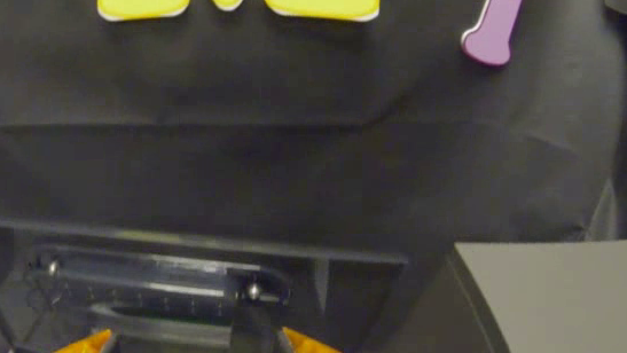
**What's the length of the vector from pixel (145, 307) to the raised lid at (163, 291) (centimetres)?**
That's roughly 3.0 centimetres.

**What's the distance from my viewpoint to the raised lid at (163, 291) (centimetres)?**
I'd estimate 22.2 centimetres.

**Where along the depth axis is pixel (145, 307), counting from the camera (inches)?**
It's roughly 9.1 inches from the lens.

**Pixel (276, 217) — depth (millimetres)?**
Maybe 620 millimetres.

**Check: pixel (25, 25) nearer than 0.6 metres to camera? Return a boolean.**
True

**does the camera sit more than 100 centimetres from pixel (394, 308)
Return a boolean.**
False

